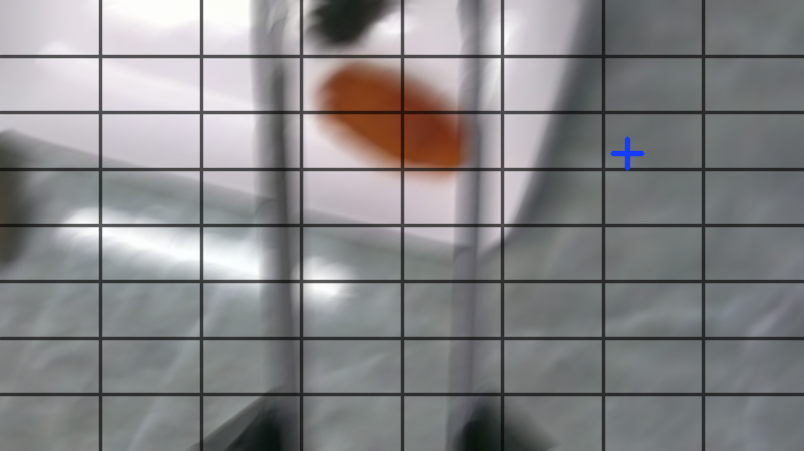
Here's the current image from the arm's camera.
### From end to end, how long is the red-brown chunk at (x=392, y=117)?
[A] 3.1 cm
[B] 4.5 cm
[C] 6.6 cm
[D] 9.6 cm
[C] 6.6 cm

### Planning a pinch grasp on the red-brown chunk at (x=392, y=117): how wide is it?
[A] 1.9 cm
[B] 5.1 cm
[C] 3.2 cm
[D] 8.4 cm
[C] 3.2 cm

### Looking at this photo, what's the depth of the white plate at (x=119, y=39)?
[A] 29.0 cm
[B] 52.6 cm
[A] 29.0 cm

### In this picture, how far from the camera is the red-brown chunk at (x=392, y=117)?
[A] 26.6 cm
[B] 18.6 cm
[A] 26.6 cm

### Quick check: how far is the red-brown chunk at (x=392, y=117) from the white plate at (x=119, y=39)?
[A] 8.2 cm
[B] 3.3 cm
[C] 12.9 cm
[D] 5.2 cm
[C] 12.9 cm

